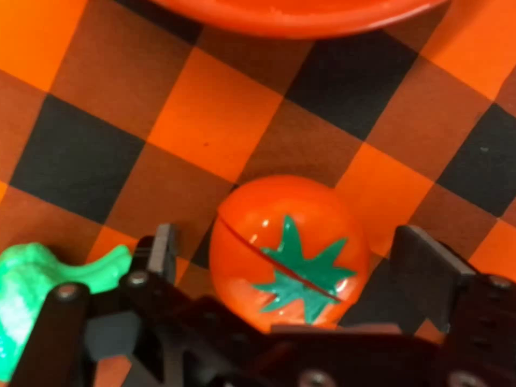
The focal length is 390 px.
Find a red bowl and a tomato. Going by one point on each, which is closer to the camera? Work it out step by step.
Red bowl: at (292, 19), depth ≈ 10.1 cm
Tomato: at (289, 251), depth ≈ 14.4 cm
Depths: 10.1 < 14.4
Closer: red bowl
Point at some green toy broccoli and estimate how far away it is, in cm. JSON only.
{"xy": [27, 272], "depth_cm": 14.7}
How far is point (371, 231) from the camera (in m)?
0.19
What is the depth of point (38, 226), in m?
0.17
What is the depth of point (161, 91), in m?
0.16
